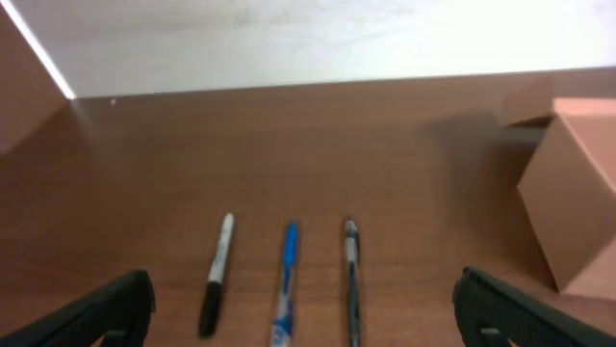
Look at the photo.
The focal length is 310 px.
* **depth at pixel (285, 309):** 27.7 cm
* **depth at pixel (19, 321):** 29.2 cm
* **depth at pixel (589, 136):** 25.7 cm
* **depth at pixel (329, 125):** 48.4 cm
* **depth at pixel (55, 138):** 53.3 cm
